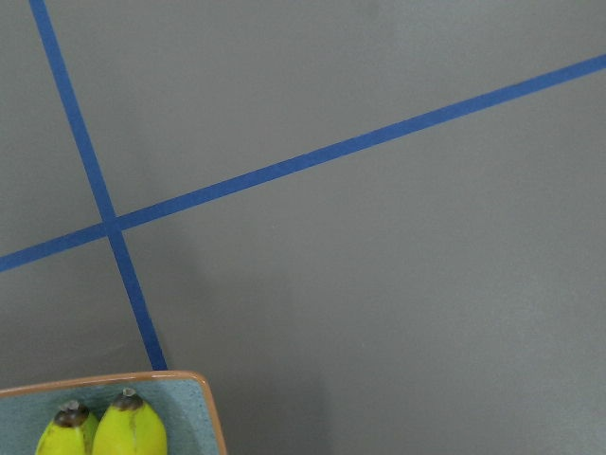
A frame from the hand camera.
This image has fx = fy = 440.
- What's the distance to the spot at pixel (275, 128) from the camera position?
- approx. 0.312 m
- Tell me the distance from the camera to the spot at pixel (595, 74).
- approx. 0.317 m
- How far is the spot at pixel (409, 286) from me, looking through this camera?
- approx. 0.314 m
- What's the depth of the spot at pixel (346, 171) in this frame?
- approx. 0.313 m
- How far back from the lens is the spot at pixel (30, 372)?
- approx. 0.308 m
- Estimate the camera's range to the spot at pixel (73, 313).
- approx. 0.309 m
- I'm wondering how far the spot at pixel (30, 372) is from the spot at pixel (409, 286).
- approx. 0.274 m
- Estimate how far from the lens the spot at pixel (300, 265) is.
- approx. 0.312 m
